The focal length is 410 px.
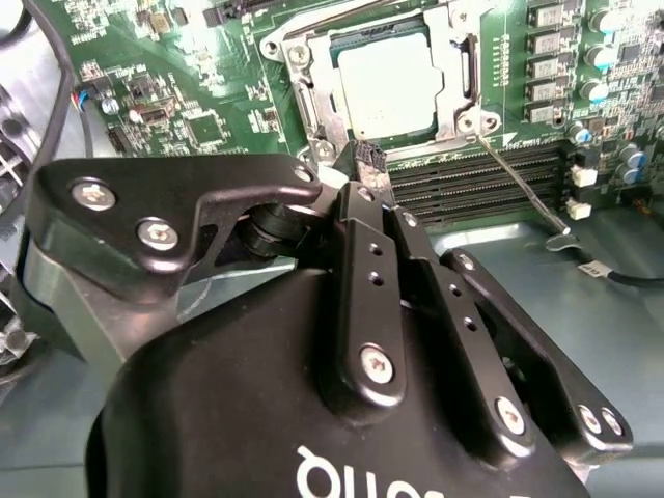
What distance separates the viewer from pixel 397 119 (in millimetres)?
192

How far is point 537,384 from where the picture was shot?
98 millimetres

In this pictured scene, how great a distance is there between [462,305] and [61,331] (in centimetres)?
8.7

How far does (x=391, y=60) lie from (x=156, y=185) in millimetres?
130

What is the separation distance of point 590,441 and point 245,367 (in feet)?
0.237

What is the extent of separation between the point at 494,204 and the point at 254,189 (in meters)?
0.165

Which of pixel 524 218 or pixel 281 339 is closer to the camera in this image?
pixel 281 339

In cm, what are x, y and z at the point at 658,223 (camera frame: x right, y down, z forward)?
(16.8, -1.2, 20.7)

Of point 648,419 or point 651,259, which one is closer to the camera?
point 648,419

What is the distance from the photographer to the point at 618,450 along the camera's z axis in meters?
0.086

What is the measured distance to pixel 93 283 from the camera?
0.073 metres

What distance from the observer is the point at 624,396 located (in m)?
0.150

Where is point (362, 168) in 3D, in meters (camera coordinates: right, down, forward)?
(0.013, -0.030, 0.159)

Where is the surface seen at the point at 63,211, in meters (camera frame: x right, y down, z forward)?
(-0.045, -0.006, 0.069)

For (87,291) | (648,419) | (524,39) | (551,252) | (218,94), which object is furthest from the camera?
(551,252)

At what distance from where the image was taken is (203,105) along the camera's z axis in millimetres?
201

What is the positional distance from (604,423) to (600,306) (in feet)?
0.377

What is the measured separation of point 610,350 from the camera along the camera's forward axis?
0.547 ft

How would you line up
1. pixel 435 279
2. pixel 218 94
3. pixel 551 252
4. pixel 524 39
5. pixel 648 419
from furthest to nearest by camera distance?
pixel 551 252, pixel 218 94, pixel 524 39, pixel 648 419, pixel 435 279

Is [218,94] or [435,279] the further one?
[218,94]

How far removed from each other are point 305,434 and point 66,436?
0.627 ft

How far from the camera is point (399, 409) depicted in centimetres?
7.3

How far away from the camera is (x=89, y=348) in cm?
7.1
